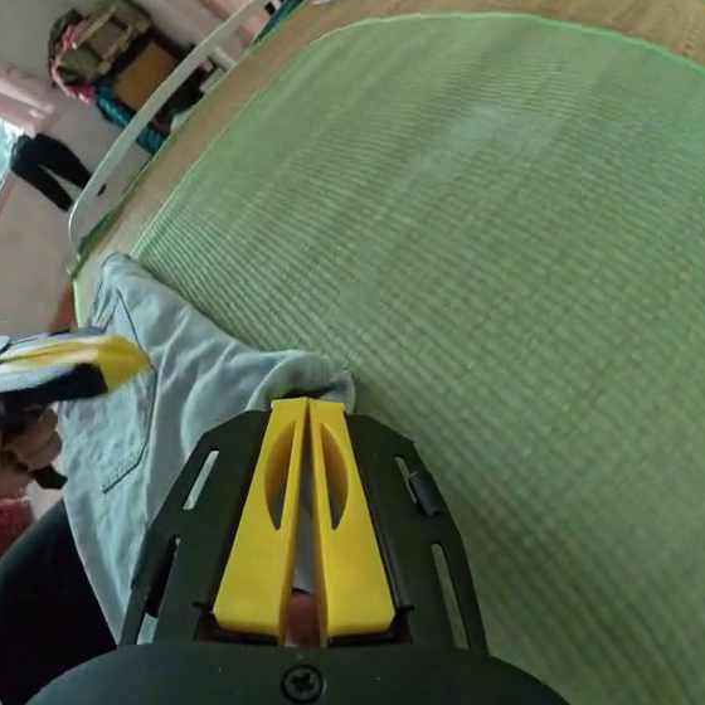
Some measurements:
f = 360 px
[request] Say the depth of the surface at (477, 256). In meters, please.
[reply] Maybe 0.263 meters.
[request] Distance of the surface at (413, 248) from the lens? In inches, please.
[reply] Depth: 11.6 inches.
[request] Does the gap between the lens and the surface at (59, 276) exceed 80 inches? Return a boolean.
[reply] true
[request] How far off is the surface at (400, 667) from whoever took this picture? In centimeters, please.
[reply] Somewhere near 4.1 centimeters.
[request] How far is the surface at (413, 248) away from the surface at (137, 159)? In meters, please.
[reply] I get 3.426 meters.
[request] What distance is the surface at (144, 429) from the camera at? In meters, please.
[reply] Somewhere near 0.346 meters.
